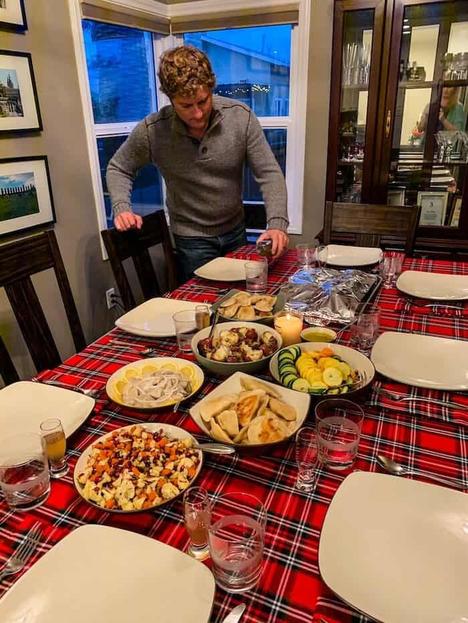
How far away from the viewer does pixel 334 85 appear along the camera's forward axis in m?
2.71

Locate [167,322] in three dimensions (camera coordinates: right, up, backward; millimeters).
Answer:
(-212, -36, -1513)

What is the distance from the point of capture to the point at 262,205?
135 inches

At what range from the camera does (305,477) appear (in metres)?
0.88

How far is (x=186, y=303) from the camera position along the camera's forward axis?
165 cm

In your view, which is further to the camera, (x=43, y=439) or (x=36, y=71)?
(x=36, y=71)

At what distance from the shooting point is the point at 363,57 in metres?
2.64

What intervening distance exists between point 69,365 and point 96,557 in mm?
686

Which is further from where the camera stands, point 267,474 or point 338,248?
point 338,248

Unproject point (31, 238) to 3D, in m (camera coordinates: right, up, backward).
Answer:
(-0.69, 0.25, -1.62)

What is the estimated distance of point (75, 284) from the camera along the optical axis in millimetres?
2631

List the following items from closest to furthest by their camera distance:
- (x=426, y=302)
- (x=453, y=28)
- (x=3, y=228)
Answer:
(x=426, y=302)
(x=3, y=228)
(x=453, y=28)

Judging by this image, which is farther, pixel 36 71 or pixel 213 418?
pixel 36 71

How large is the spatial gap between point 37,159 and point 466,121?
2312mm

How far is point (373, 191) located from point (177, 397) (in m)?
2.20

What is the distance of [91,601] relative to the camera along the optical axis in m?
0.66

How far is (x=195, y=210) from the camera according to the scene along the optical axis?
2318 mm

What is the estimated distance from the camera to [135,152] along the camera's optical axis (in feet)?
7.23

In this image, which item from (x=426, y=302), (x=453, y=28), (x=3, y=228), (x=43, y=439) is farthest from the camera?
(x=453, y=28)

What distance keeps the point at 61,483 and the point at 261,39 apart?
10.2 feet

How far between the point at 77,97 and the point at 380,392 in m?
2.20

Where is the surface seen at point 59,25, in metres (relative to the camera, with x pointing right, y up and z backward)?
(-0.84, 1.38, -2.29)

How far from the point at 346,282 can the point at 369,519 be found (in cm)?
105
